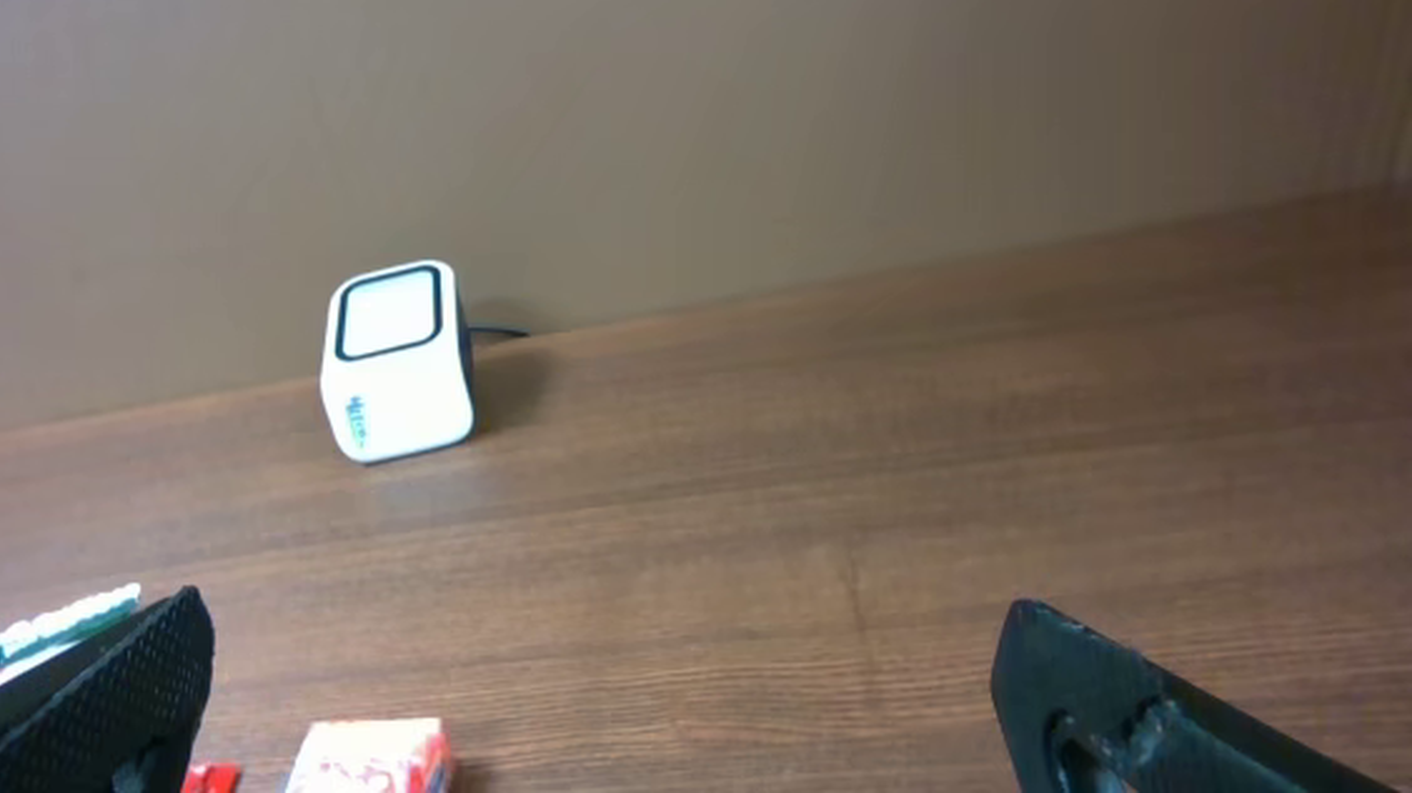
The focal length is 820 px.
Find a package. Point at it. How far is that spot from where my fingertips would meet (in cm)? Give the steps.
Where the fingertips would meet: pixel (601, 638), depth ≈ 9.5 cm
Package: pixel (364, 756), depth ≈ 26.3 cm
Ahead = object depth - fingertip depth = 26.3 - 9.5 = 16.8 cm
Right of the fingertips ≈ -7.8 cm
Down from the fingertips ≈ 10.1 cm
Total distance = sqrt(ahead^2 + right^2 + down^2) = sqrt(16.8^2 + (-7.8)^2 + 10.1^2) = 21.1 cm
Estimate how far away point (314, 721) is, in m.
0.34
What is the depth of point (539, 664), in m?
0.34
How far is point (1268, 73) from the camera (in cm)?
54.6
